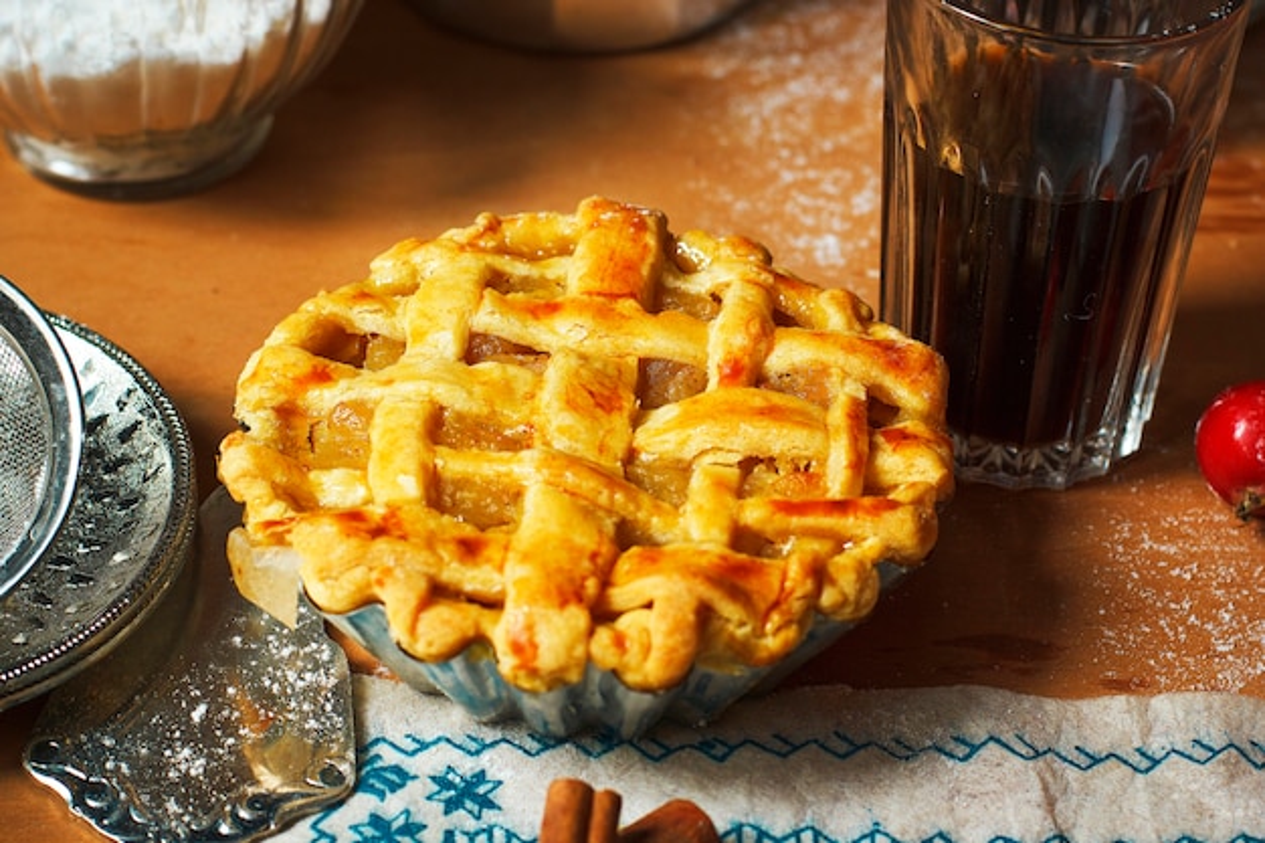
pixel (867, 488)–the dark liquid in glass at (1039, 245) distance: 7.6 cm
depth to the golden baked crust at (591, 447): 53.1 cm
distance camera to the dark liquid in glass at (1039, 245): 57.6 cm
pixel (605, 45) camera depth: 77.2 cm
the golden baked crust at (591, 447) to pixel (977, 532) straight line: 10.9 cm
